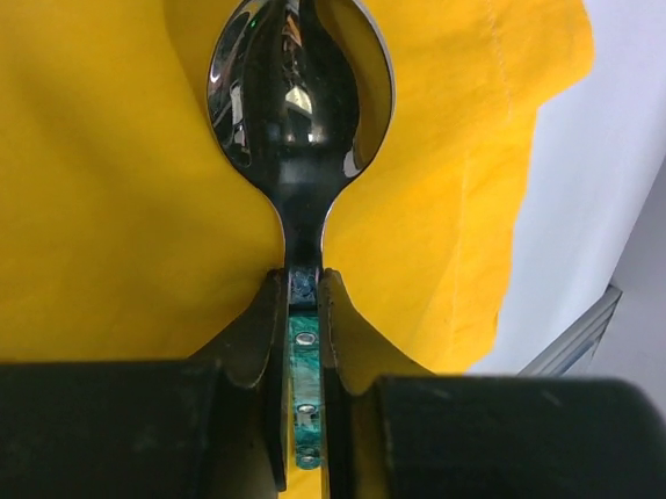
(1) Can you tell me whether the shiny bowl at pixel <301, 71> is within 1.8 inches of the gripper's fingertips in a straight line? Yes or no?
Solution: No.
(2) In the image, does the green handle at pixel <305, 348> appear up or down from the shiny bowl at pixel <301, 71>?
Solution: down
